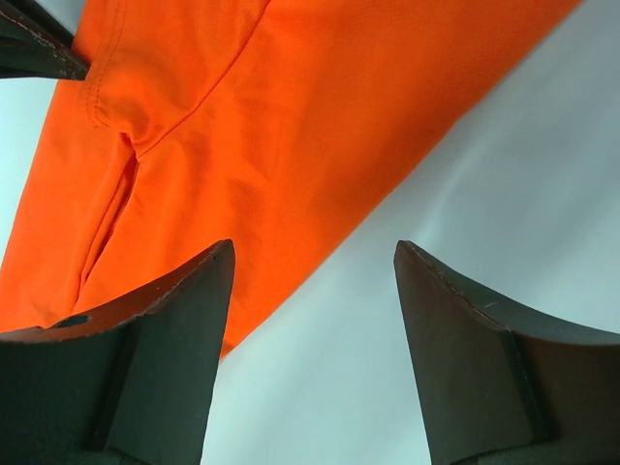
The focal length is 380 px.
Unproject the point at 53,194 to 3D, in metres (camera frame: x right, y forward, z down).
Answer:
(-0.208, 0.284, -0.026)

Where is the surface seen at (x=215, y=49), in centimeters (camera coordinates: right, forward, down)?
(-5.5, 20.0, -9.8)

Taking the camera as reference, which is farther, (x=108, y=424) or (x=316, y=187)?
(x=316, y=187)

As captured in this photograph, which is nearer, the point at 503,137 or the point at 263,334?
the point at 503,137

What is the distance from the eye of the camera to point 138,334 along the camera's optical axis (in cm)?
7.3

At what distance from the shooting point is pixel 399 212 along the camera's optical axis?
202 millimetres

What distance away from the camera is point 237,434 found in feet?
0.860

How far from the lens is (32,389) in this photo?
0.047 meters

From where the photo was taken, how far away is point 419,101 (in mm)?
180

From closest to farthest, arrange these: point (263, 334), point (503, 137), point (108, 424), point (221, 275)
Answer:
1. point (108, 424)
2. point (221, 275)
3. point (503, 137)
4. point (263, 334)

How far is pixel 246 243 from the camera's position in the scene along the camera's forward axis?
22.5 cm

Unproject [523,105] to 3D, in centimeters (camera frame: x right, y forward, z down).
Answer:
(10.3, 17.5, -5.9)

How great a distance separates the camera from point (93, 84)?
22.2 cm

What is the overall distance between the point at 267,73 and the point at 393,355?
17.3 cm

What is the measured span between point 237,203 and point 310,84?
0.267 feet

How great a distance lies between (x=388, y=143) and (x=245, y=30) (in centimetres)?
9.6

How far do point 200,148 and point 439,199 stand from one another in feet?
0.469

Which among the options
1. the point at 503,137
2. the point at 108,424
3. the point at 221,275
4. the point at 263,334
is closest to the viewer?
the point at 108,424

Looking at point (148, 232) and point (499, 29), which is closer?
point (499, 29)

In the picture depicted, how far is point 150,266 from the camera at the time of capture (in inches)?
10.22

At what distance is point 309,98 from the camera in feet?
0.623

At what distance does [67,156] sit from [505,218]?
298 mm

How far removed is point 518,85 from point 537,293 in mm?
103
